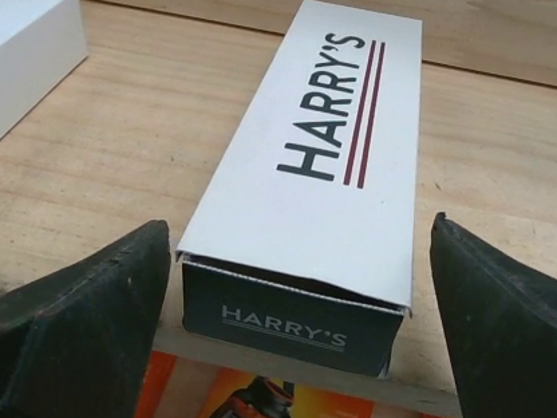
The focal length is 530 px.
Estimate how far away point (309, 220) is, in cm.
13.5
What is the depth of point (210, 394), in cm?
32.5
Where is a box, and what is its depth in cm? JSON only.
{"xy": [296, 249], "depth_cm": 12.7}
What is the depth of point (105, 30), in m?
0.269
